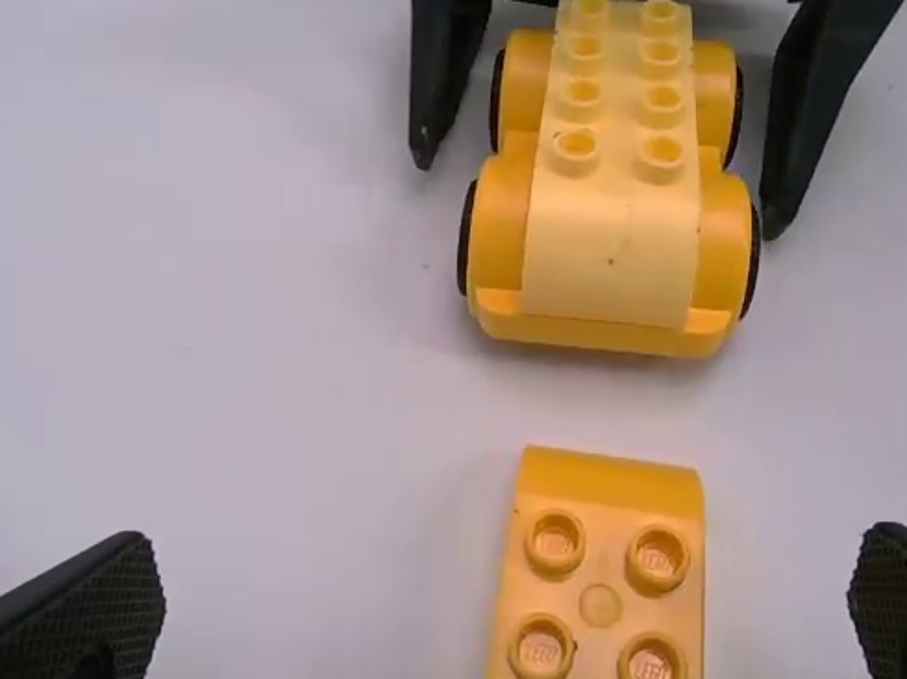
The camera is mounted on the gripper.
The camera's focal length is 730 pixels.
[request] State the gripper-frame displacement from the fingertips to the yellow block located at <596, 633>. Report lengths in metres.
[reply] 0.013 m right / 0.019 m down / 0.006 m forward.
